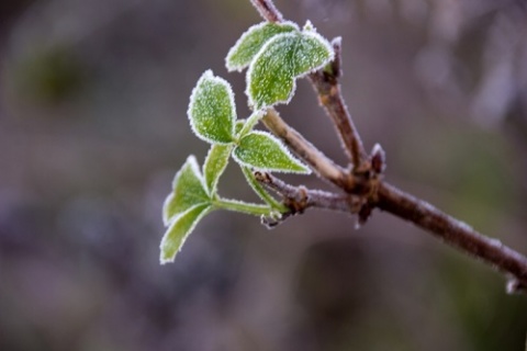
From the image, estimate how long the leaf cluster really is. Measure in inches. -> Roughly 1.5 in.
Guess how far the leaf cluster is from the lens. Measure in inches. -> The leaf cluster sits about 5.9 in away.
